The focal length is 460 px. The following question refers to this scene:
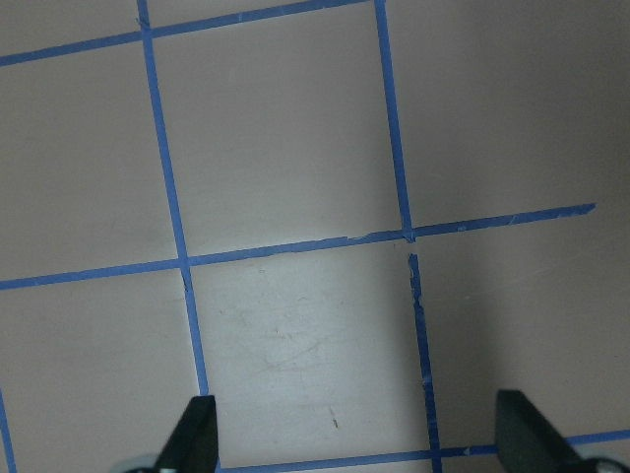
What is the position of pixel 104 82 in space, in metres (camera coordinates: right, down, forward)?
(-0.224, -0.164, 0.480)

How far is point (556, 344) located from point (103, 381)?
49.0cm

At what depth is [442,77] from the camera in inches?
17.95

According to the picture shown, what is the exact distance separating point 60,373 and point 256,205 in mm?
295

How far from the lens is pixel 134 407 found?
51.1 cm

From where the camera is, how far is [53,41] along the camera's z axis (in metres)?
0.480

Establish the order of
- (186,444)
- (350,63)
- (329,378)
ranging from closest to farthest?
(186,444) → (350,63) → (329,378)

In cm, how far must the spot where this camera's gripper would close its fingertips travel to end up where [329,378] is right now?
34.5

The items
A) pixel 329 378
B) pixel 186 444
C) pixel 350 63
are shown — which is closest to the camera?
pixel 186 444

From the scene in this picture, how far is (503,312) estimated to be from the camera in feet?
1.549

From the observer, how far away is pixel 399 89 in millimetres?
460

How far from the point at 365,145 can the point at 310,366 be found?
24.1 centimetres

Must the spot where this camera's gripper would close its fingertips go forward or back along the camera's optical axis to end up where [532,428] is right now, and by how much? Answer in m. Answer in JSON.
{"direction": "back", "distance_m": 0.040}

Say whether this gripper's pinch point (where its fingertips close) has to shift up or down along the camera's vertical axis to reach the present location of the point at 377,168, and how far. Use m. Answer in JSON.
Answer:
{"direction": "up", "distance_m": 0.130}

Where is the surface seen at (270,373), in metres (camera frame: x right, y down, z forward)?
(-0.052, 0.147, 0.496)

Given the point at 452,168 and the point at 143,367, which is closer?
the point at 452,168

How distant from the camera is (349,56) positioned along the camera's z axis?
46.0cm

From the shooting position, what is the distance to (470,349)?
47.8 cm

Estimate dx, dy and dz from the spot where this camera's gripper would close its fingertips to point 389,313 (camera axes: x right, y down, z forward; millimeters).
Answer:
(63, 22, 321)

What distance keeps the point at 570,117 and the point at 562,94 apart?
2.5cm

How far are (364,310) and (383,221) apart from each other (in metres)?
0.097

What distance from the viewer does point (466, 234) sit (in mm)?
468

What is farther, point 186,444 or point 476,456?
point 476,456

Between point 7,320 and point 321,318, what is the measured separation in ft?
1.163

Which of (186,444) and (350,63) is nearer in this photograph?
(186,444)

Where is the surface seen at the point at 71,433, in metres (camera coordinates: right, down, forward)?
(-0.281, 0.222, 0.519)

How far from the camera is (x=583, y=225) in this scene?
459mm
